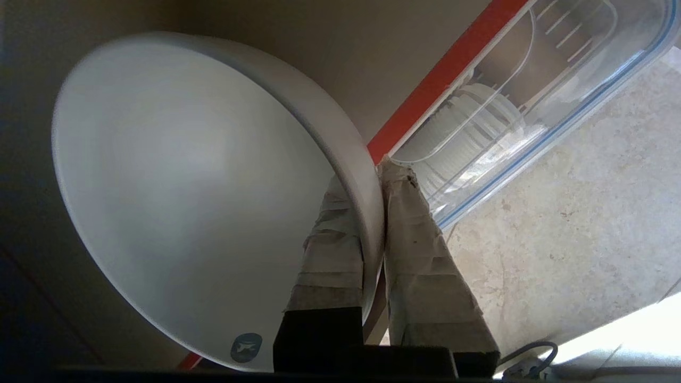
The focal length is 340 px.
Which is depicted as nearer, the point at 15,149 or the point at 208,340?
the point at 208,340

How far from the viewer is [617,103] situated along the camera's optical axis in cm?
50.9

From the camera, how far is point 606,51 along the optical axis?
259mm

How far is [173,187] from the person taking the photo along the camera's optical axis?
6.52 inches

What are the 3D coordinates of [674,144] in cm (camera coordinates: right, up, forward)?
(48.6, 7.1, 49.1)

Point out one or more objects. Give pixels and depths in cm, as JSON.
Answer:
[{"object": "bowl", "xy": [202, 186], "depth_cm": 17.0}]

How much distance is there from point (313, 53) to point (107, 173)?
4.25 inches

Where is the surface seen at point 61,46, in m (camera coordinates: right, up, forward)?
(-0.192, 0.100, 0.229)

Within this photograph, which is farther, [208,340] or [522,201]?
[522,201]

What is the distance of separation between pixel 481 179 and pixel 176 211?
27.2 cm

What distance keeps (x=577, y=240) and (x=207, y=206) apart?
0.63 meters

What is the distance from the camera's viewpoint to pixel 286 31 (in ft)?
0.52

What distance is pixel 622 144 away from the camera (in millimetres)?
519

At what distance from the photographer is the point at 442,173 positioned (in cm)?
35.0

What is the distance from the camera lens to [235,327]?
0.16 metres

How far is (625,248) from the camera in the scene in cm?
55.4

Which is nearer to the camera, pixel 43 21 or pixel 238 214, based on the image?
pixel 238 214

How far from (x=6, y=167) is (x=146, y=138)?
27.2cm
